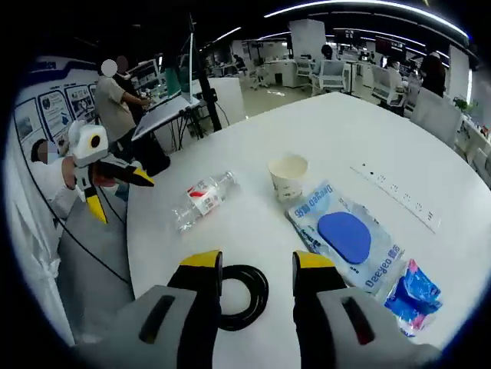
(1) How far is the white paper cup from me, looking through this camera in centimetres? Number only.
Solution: 26.6
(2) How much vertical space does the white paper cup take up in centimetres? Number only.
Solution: 7.7
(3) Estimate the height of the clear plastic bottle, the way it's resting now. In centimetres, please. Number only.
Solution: 5.4
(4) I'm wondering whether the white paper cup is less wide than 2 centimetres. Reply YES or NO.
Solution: NO
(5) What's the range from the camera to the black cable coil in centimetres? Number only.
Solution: 20.8
